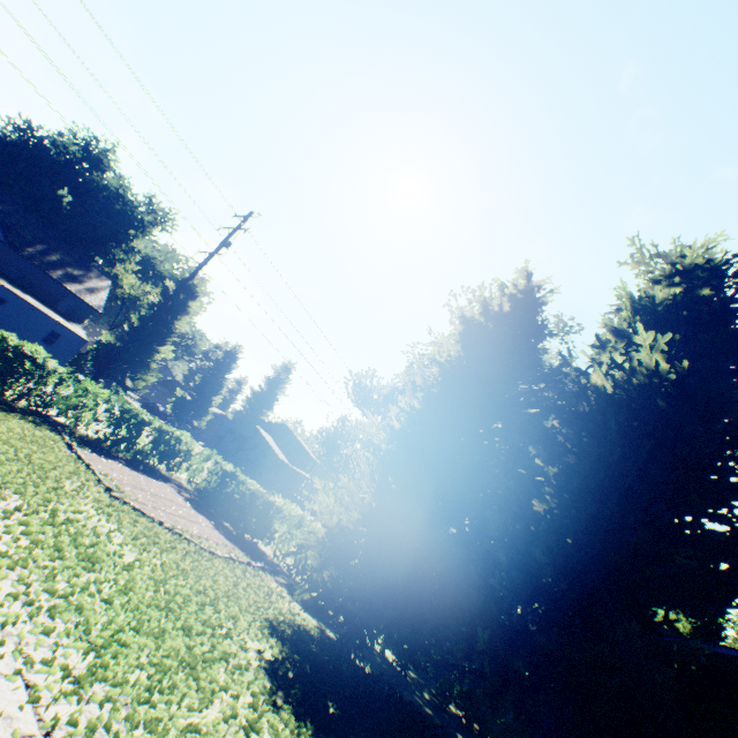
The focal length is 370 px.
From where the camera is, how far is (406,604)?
7.61 meters

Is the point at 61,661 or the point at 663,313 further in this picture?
the point at 663,313

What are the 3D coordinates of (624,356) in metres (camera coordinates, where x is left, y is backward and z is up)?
(-6.32, -9.12, 0.30)

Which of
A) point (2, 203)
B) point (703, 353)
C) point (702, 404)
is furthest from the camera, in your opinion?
point (2, 203)

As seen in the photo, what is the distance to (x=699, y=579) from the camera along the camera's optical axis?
659 cm

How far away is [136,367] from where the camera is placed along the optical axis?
122 ft

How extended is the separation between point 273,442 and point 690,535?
58035 mm

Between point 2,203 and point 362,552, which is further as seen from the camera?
point 2,203

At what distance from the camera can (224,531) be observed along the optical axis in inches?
514

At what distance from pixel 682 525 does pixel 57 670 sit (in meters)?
9.28

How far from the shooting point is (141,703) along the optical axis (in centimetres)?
379

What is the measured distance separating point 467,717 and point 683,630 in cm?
4650

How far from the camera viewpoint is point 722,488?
719 centimetres

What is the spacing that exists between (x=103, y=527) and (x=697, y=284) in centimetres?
1399

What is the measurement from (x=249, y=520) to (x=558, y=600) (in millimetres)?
10547

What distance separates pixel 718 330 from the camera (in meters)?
7.59

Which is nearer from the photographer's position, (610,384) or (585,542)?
(585,542)

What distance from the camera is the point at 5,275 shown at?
119 feet

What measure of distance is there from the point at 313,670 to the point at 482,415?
21.2 feet

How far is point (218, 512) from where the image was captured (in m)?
15.5

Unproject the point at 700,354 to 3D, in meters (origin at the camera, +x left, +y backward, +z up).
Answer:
(-7.15, -7.95, 0.31)

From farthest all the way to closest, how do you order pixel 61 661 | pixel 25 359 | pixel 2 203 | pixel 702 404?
pixel 2 203, pixel 25 359, pixel 702 404, pixel 61 661

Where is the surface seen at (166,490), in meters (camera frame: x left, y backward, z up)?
(7.44, -13.57, -4.47)
